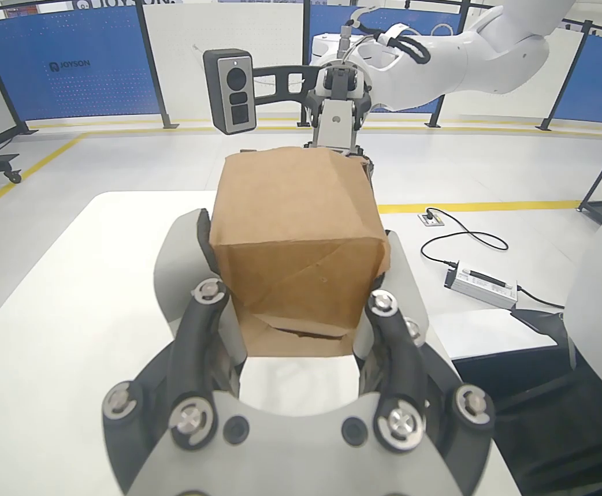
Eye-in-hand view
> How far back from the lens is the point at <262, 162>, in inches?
Around 4.9 inches
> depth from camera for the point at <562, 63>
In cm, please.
Around 261.7 centimeters
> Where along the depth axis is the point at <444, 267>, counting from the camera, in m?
Around 1.339 meters
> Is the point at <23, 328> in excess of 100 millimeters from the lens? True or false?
True
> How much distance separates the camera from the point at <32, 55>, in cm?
Around 219.8 centimeters
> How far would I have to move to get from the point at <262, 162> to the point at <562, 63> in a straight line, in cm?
Around 418.1 centimeters
